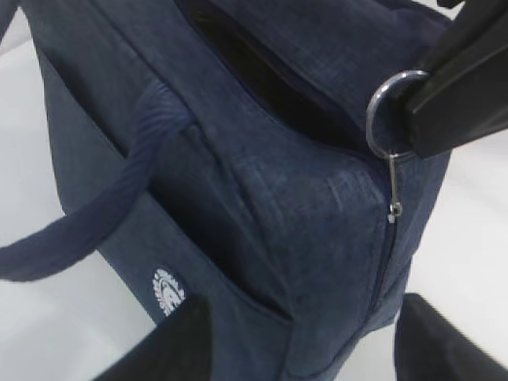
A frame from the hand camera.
(1) If this photo were printed and then turned round through a half circle, which side would the small white logo at pixel (x=168, y=290) be on, left or right?
A. right
B. left
Solution: A
(2) Relative to the small white logo at pixel (x=168, y=290), is steering to the right a move toward or away from it?
A. away from
B. toward
Solution: A
